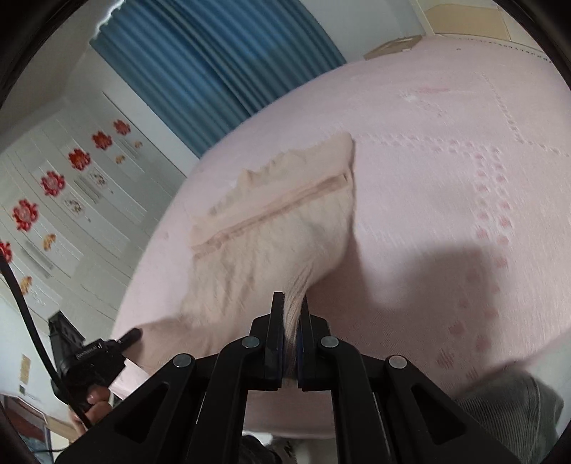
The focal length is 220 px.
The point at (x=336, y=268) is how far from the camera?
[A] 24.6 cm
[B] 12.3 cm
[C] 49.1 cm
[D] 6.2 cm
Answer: [A]
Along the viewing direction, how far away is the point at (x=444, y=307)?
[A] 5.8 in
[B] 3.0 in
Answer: [A]
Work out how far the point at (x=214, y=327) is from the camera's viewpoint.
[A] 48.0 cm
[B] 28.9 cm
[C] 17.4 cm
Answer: [B]
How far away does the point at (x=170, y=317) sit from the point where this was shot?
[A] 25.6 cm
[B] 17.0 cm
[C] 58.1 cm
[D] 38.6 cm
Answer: [D]
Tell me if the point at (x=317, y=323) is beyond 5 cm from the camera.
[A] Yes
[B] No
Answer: [A]
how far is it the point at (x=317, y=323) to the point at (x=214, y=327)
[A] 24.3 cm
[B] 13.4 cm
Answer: [A]
